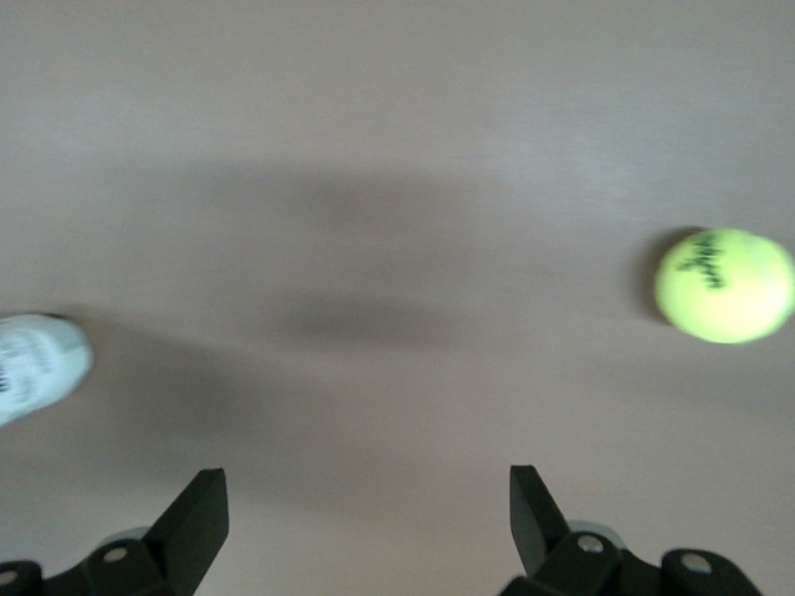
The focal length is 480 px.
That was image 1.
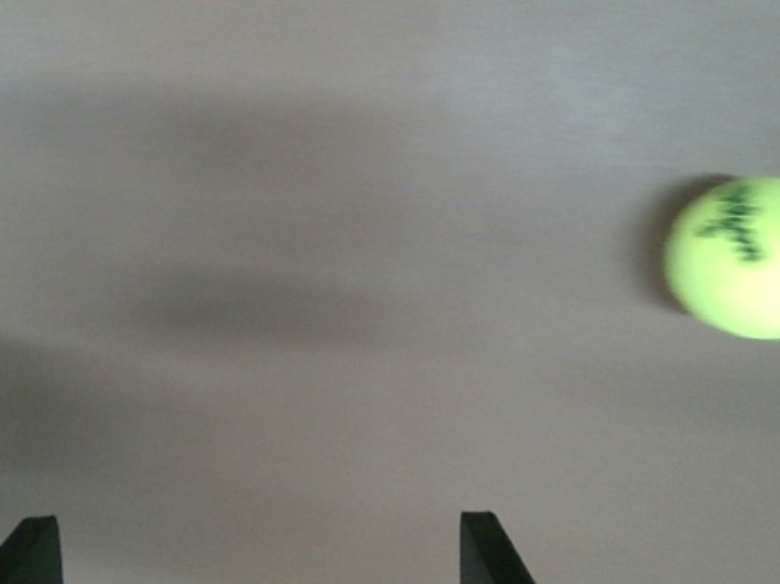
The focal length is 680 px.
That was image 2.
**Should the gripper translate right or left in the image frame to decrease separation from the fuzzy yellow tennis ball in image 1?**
Right

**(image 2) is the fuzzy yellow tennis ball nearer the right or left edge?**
Right

